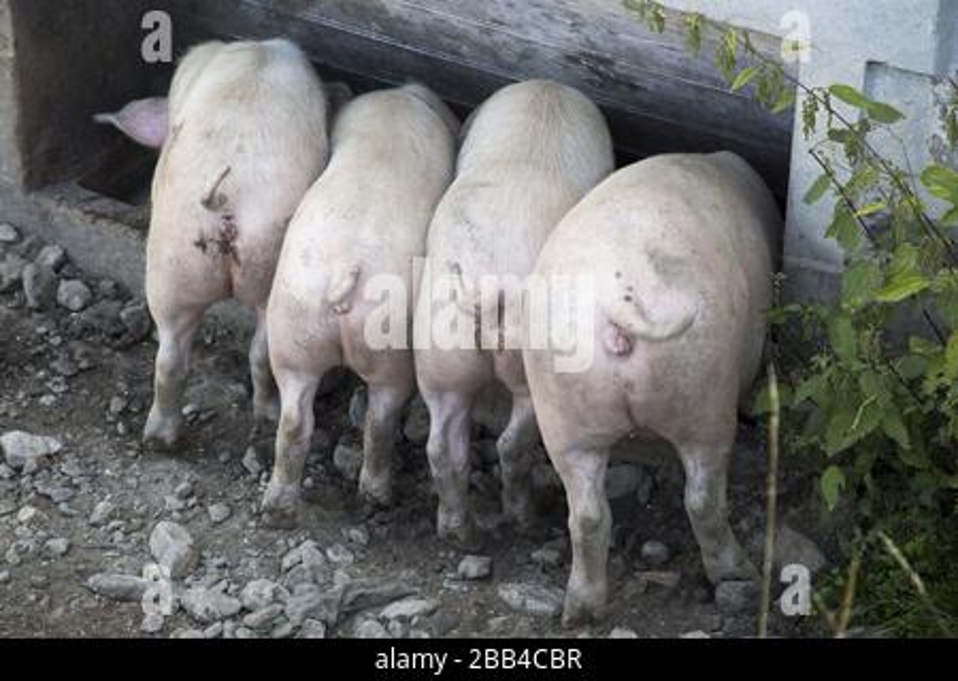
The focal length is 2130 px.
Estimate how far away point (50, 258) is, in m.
6.21
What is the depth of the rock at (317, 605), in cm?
483.2
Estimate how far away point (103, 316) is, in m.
6.05
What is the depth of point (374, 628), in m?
4.79
